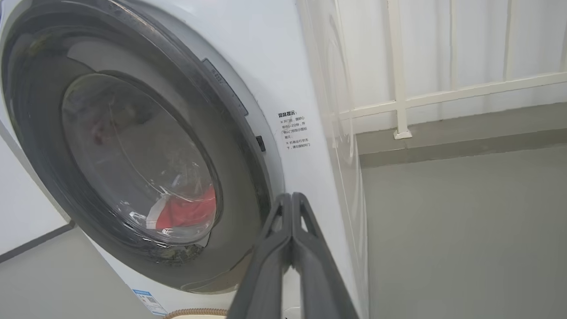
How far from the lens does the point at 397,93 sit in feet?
2.731

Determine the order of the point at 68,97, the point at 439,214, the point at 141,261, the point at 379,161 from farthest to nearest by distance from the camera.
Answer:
1. the point at 379,161
2. the point at 439,214
3. the point at 141,261
4. the point at 68,97

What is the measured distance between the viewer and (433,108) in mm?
875

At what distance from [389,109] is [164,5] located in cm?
80.6

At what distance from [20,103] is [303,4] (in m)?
0.423

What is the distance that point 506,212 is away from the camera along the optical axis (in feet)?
2.054

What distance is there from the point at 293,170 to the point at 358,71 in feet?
2.253

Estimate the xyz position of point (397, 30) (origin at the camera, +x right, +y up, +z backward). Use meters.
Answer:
(0.349, 0.394, -0.729)

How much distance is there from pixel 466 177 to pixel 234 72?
0.863 m

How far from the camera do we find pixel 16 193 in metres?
1.149

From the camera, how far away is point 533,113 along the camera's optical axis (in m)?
0.806

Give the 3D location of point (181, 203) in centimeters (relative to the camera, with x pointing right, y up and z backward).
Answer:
(-19.4, -8.3, -45.8)

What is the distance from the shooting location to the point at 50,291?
866 millimetres

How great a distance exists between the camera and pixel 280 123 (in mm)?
274

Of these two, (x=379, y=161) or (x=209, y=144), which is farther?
(x=379, y=161)

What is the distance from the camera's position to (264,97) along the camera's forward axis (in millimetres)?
267

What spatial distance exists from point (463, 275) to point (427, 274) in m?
0.071

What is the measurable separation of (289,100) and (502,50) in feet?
2.721

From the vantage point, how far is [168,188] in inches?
18.18

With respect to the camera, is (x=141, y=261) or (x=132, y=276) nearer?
(x=141, y=261)

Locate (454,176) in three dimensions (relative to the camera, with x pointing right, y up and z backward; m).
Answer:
(0.584, -0.057, -0.818)

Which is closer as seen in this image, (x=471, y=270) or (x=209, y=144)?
(x=209, y=144)

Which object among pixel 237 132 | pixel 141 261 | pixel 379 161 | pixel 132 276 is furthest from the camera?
pixel 379 161
